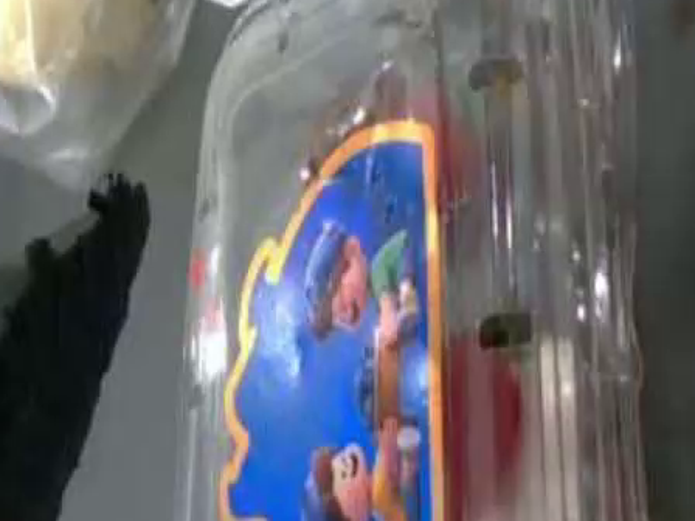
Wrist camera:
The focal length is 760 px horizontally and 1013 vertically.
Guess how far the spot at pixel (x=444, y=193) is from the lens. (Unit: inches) roughly 5.4 in
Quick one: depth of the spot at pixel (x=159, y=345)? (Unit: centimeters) roughly 24.9 cm
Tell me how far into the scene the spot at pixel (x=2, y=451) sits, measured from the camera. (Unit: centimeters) roughly 8.8 cm
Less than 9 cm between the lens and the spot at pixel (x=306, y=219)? no
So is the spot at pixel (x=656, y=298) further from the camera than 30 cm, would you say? no
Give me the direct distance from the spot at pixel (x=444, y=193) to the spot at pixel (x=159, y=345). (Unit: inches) roughly 5.5 in
